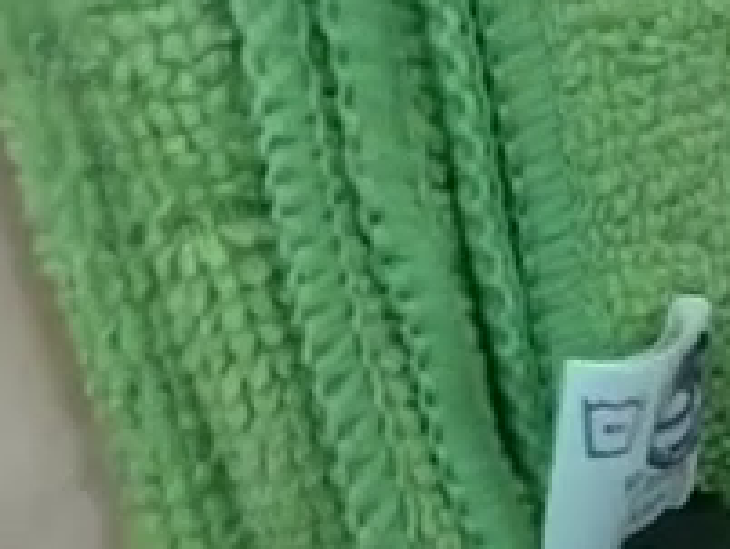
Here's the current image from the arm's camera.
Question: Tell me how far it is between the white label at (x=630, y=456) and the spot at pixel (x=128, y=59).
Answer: about 45mm

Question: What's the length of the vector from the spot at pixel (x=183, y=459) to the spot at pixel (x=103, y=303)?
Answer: about 11mm

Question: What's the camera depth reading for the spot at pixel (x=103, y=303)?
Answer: about 81mm

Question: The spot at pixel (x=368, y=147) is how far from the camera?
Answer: about 86mm

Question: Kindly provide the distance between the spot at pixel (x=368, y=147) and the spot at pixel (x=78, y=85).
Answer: about 19mm

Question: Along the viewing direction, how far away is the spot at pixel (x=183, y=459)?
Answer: about 82mm

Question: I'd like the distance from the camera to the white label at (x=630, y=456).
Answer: about 88mm

